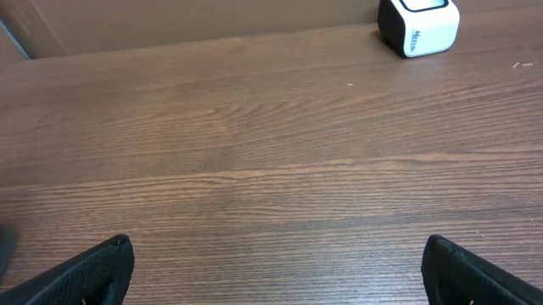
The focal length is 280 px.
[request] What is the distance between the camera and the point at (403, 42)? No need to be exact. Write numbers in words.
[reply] forty-three centimetres
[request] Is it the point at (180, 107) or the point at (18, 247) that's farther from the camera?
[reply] the point at (180, 107)
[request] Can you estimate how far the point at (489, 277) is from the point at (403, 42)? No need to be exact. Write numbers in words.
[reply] forty-four centimetres
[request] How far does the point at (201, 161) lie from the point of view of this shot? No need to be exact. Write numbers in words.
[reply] thirty-two centimetres
